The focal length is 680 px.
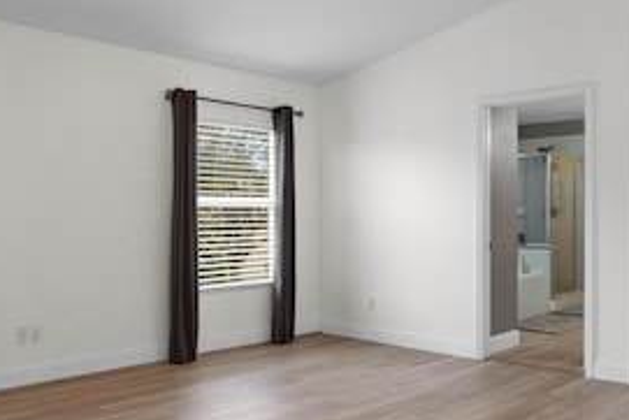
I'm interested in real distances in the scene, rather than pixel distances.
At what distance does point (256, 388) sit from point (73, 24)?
9.56ft

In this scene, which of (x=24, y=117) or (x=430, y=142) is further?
(x=430, y=142)

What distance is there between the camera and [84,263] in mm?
5142

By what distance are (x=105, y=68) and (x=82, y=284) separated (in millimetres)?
1668

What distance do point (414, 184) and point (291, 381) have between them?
2.22 m

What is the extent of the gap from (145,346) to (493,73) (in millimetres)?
3614

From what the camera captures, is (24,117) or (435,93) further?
(435,93)

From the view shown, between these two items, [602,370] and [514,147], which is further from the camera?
[514,147]

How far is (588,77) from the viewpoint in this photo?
5.08 metres

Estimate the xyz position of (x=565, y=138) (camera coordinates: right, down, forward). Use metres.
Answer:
(3.80, -1.08, 10.48)

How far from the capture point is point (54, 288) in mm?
4970

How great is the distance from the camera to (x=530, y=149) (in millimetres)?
10493

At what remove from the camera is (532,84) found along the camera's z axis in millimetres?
5397

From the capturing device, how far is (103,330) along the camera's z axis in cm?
525

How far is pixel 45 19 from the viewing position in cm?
481

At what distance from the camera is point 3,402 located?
437 cm

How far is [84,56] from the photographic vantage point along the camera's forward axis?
518 cm

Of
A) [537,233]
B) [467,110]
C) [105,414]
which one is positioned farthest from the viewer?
[537,233]

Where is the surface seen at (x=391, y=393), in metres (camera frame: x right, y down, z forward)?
(0.52, 1.25, 4.62)

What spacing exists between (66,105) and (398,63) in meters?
2.97

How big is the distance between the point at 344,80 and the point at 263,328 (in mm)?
2557

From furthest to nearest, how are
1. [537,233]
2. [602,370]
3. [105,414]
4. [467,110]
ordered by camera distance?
[537,233], [467,110], [602,370], [105,414]

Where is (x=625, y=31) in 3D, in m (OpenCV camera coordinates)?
(2.18, -1.25, 4.88)
